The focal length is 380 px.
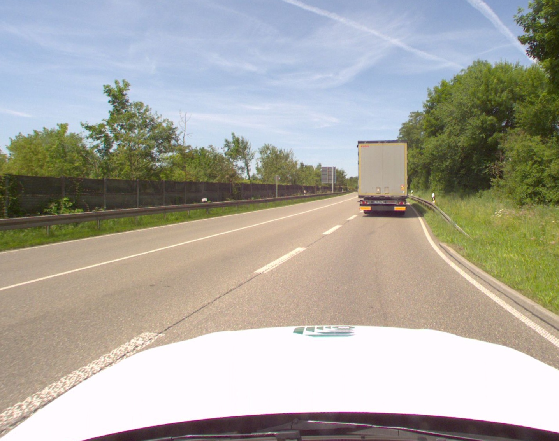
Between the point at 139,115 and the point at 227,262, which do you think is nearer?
the point at 227,262

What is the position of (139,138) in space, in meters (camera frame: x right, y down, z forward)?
(-8.18, -4.91, 23.11)

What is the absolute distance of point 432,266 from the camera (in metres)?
7.45

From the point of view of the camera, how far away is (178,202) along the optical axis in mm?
21692

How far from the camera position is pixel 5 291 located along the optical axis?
20.9 ft

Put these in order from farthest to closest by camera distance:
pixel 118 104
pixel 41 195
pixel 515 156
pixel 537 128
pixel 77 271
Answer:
1. pixel 118 104
2. pixel 537 128
3. pixel 515 156
4. pixel 41 195
5. pixel 77 271

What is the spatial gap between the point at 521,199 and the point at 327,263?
15785mm

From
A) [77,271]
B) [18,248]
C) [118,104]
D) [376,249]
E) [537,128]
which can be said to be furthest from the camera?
[118,104]

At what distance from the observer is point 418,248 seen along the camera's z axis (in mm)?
9518

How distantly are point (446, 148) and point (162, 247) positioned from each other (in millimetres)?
25239

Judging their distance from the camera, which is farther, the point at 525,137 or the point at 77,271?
the point at 525,137

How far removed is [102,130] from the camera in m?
27.2

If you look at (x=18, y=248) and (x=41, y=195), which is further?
(x=41, y=195)

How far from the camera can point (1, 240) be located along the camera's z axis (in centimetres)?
1166

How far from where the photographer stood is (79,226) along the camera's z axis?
13941mm

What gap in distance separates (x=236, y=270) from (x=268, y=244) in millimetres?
3233

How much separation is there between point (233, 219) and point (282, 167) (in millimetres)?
32553

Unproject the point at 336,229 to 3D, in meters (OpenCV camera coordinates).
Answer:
(2.19, 0.31, 14.00)

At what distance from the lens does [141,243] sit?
1168cm

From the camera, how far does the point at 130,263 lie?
8.40 metres

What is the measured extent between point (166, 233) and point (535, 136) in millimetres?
21437

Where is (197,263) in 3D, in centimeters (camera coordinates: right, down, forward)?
(-164, 86, 815)

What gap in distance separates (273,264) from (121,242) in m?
6.43
